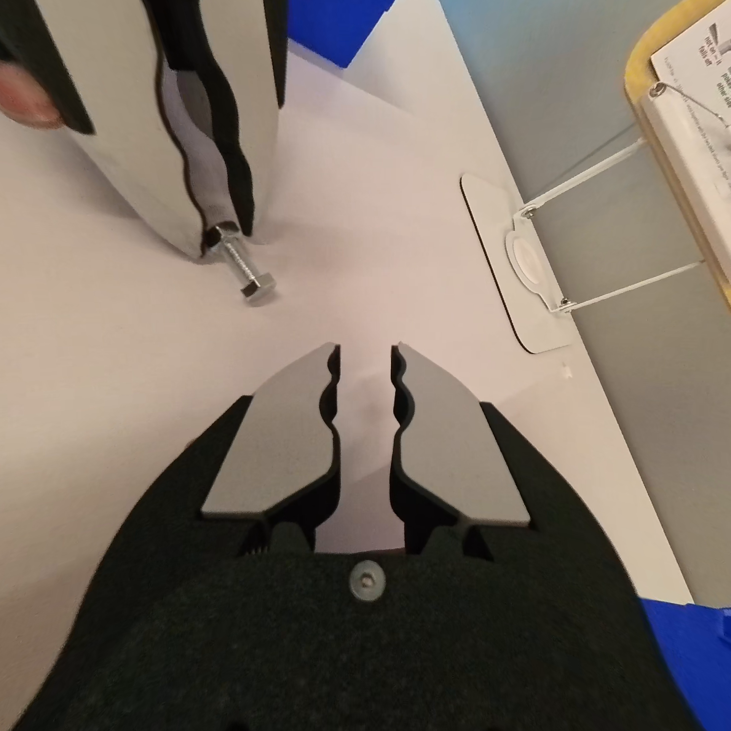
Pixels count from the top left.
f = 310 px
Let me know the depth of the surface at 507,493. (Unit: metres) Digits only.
0.065

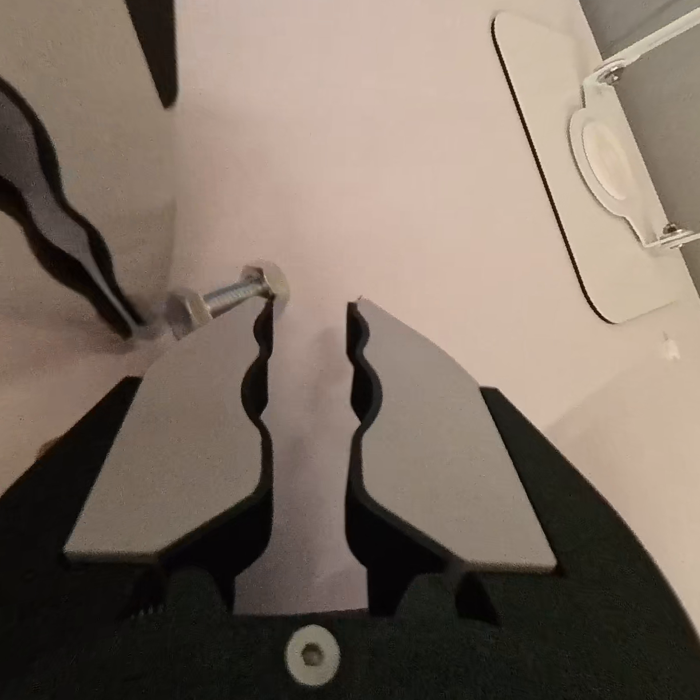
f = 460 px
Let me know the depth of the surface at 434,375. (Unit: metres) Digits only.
0.096

